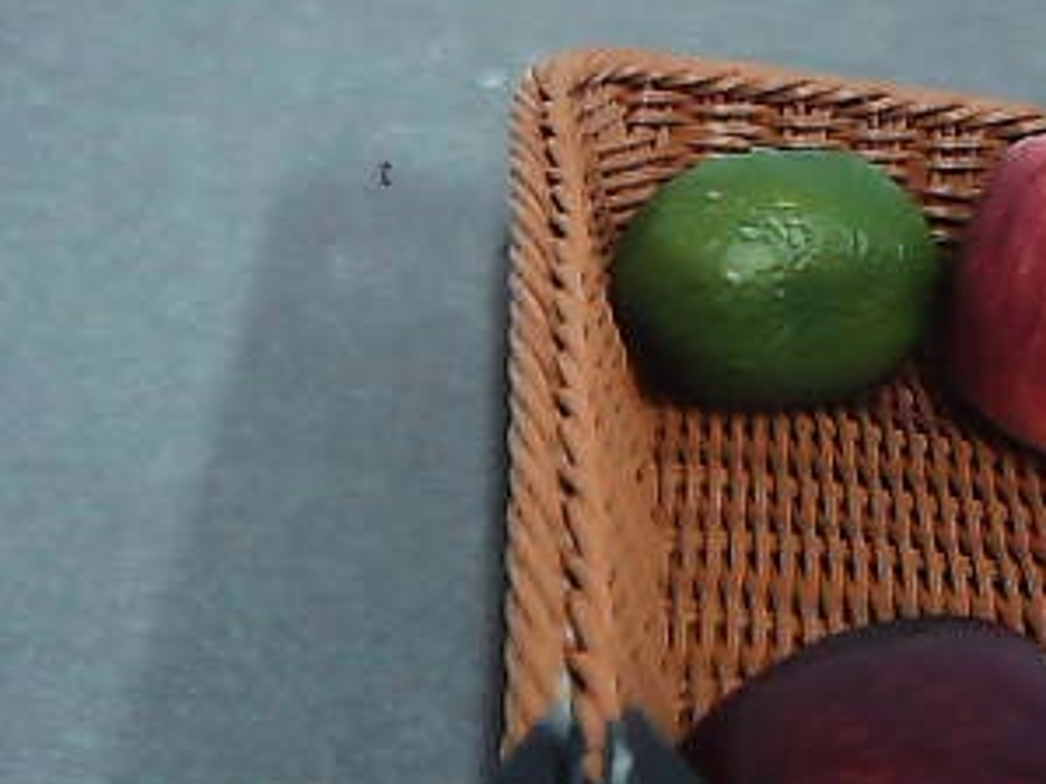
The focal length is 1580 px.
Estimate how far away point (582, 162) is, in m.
0.363
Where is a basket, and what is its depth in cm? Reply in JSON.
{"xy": [687, 544], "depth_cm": 32.2}
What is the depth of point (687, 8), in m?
0.639
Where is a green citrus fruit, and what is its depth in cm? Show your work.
Location: (774, 271)
Opposite edges: (774, 152), (774, 407)
Size in the image = 407 - 152 = 255 px
Real size: about 5.7 cm
Distance from the camera = focal length * real size / size in the image = 1580 * 5.7 / 255 = 35.3 cm
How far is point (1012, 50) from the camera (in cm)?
66.2
